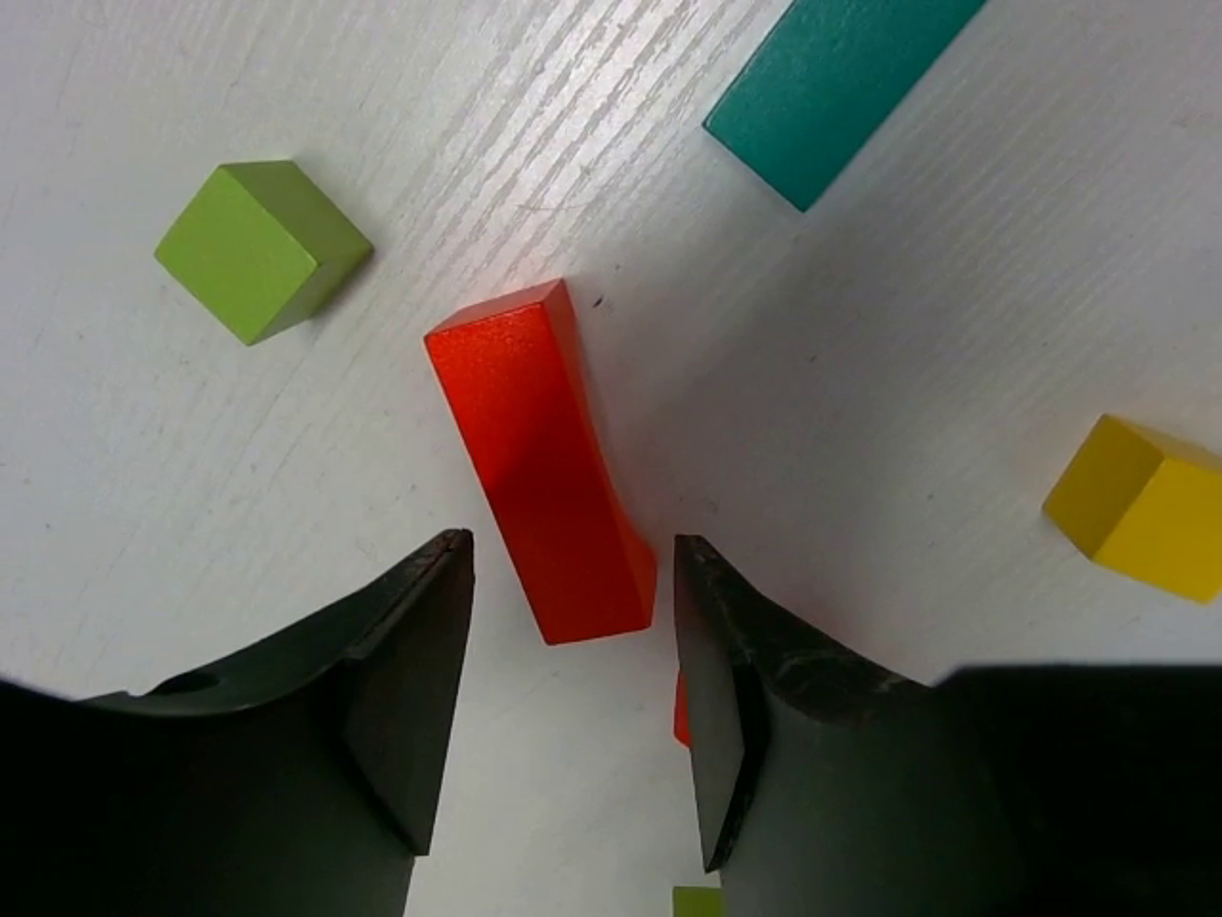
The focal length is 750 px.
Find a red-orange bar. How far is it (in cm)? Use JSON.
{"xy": [545, 459], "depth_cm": 15.0}
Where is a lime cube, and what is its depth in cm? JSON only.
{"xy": [262, 249], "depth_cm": 14.1}
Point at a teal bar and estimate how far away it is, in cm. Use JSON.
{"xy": [841, 77], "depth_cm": 12.7}
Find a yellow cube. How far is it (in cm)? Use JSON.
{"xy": [1142, 507], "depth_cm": 13.9}
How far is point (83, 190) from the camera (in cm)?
16.7
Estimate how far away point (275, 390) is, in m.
0.181
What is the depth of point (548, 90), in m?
0.145
